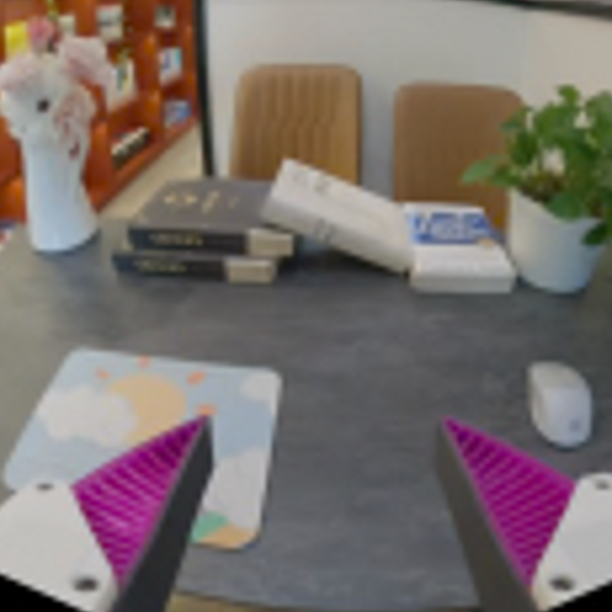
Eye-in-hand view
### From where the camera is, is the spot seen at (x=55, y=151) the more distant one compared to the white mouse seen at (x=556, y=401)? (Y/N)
Y.

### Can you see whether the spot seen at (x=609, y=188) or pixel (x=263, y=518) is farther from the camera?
Probably the spot seen at (x=609, y=188).

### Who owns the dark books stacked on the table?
Can't tell from the photo

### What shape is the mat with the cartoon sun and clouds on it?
A square with rounded corners

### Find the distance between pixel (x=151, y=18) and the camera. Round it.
Looks like 2.68 m.

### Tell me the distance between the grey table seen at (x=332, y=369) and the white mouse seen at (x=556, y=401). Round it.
That's roughly 0.23 m.

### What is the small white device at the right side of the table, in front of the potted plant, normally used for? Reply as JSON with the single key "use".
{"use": "moving the pointer and clicking on a computer"}

